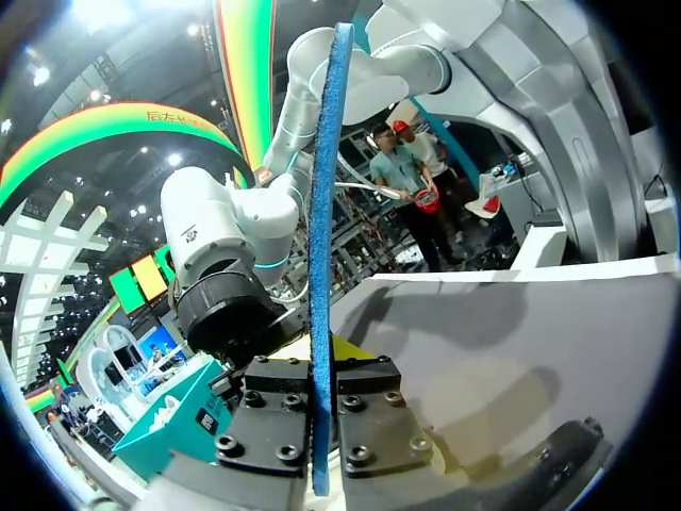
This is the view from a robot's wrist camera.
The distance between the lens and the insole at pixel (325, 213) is 7.4 centimeters.
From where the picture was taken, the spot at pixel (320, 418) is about 7.2 centimeters away.
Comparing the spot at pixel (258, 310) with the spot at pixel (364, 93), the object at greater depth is the spot at pixel (364, 93).
